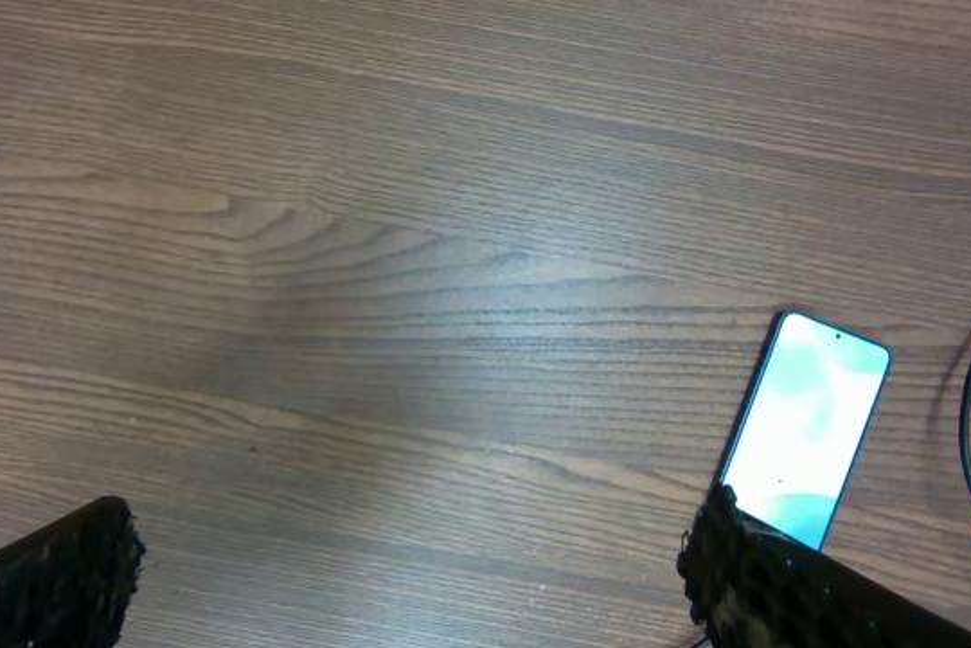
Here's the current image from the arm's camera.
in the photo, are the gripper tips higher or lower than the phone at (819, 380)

The gripper tips are lower in the photo.

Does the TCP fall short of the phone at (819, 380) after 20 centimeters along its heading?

yes

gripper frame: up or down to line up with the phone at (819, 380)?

For pointing at the phone at (819, 380), the required vertical shift in the gripper's own frame is down.

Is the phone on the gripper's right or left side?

Aligning the TCP with the phone requires a shift to the right.

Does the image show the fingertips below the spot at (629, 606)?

No.

